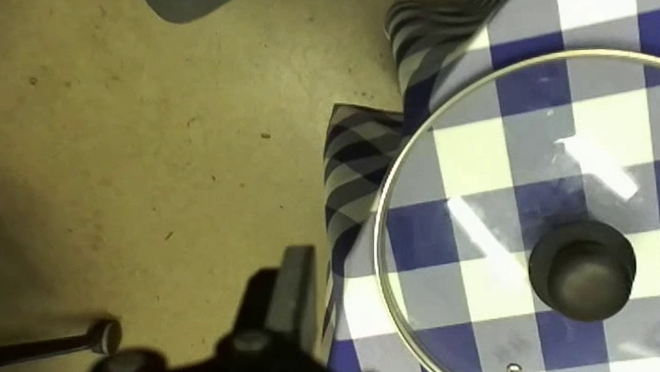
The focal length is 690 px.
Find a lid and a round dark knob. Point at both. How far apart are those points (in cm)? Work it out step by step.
Lid: pixel (593, 166), depth ≈ 41.1 cm
Round dark knob: pixel (581, 257), depth ≈ 37.6 cm
Offset in the image plane ≈ 5.4 cm
Depth offset = 41.1 - 37.6 = 3.5 cm
Distance = √(offset in the image plane² + depth offset²) = √(5.4² + 3.5²) = 6.4 cm
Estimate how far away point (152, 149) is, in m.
1.391
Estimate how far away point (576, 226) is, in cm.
39.8
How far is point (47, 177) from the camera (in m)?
1.442
